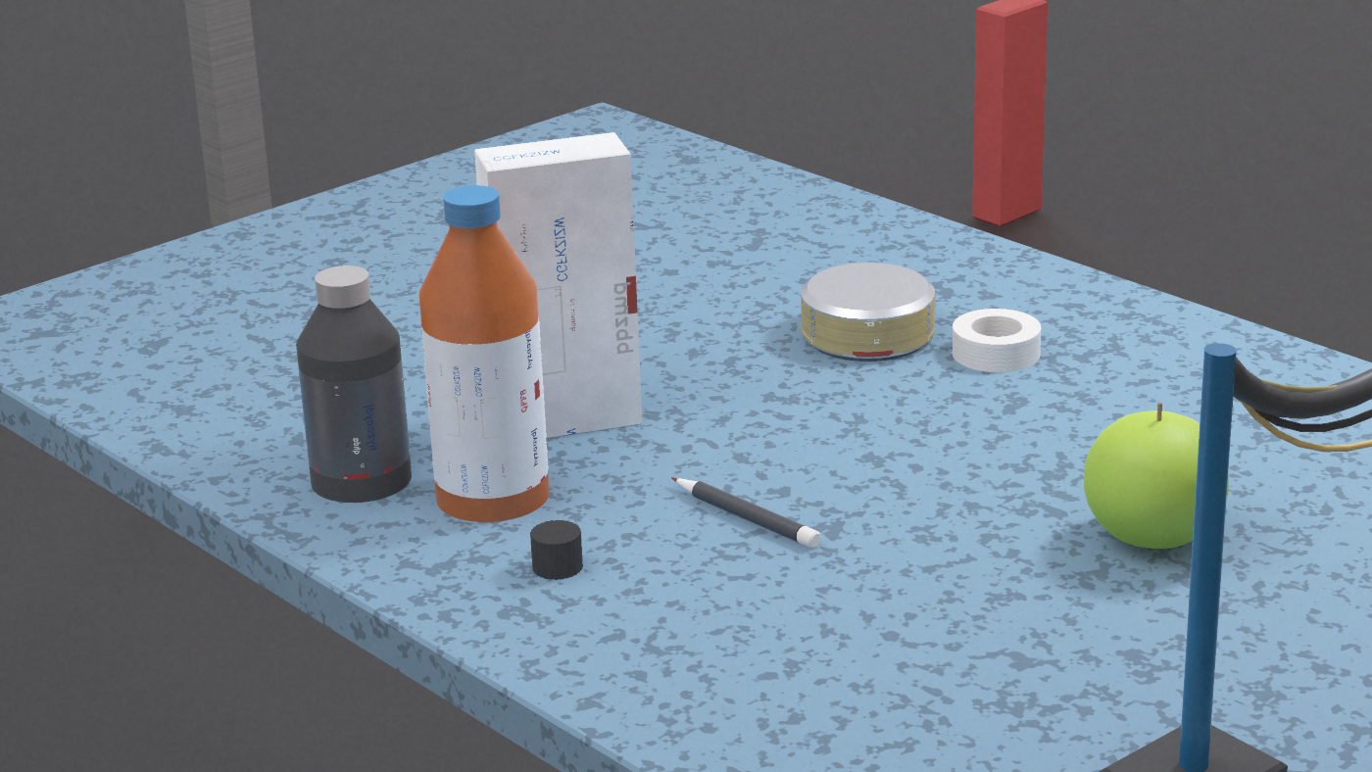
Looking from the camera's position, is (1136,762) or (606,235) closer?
(1136,762)

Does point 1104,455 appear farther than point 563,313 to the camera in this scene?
No

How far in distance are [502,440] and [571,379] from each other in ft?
0.364

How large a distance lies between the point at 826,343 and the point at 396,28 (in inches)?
124.63

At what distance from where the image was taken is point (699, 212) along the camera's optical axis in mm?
1837

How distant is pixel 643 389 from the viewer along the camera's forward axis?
1.571 meters

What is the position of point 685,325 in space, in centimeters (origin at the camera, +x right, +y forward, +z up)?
(0.0, 165.6, 3.9)

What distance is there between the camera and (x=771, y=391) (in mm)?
1563

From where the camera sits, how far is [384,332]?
142.4cm

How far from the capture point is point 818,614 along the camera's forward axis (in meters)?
1.319

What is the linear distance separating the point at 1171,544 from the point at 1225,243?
91.48 inches

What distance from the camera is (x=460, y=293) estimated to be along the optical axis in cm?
136.8

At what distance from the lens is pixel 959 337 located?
1583 mm

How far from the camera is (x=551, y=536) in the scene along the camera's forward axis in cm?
135.9

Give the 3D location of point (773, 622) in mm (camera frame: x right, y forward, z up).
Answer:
(45, 1313, -122)

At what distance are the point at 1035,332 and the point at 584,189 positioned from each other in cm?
31.4
